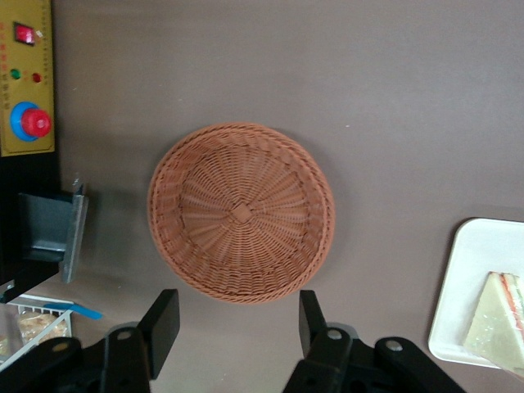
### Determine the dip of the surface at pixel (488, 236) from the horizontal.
1 degree

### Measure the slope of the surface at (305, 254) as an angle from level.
55 degrees

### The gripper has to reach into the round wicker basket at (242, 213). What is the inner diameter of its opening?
0.274 m

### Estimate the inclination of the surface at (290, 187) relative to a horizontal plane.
1 degree

